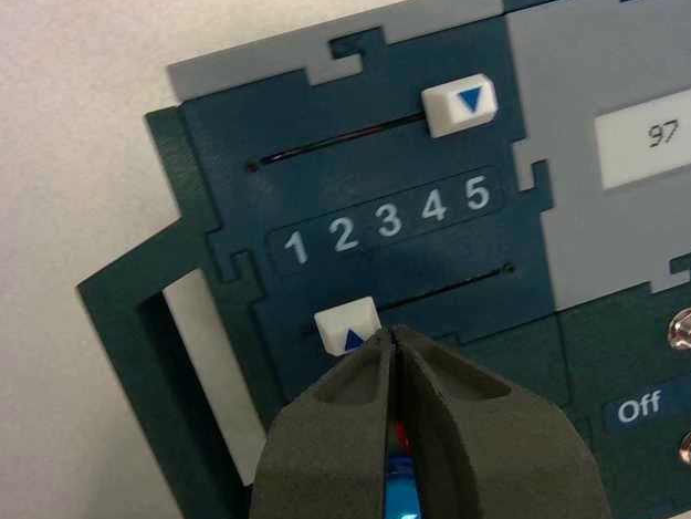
30 cm: is the small display @ (665,133) farther than that from the camera? nope
Determine whether pixel (573,494) or the top slider @ (460,104) is closer to the camera. pixel (573,494)
distance the small display @ (665,133) and the bottom slider @ (347,325) 12 cm
Tell which is farther away: the bottom slider @ (347,325) or pixel (134,210). pixel (134,210)
How far away does pixel (658,21) sit from the point where this was shot? 14 cm
Which one is closer up, pixel (257,47) or pixel (508,220)? pixel (257,47)
Quick one: depth of pixel (188,231)? 14 cm
I'd like the distance from the camera to pixel (262,237). 15 cm
